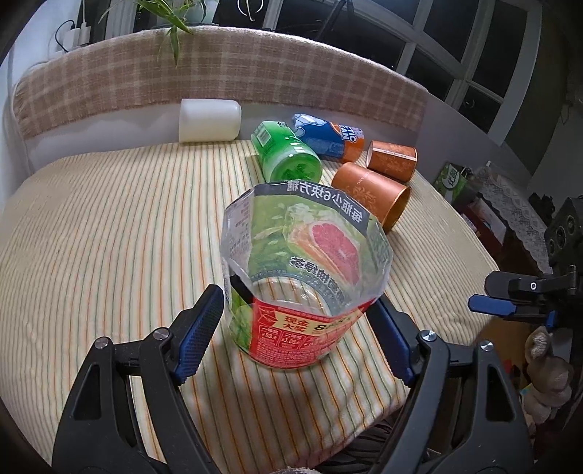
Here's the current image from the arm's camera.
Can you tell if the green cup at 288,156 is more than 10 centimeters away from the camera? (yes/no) Yes.
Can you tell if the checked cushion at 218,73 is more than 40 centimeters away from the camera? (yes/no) No.
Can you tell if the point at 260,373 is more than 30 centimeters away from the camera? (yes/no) No.
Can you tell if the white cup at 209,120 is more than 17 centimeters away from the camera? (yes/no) Yes.
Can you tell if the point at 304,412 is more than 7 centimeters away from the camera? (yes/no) Yes.
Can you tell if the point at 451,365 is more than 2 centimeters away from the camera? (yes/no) Yes.
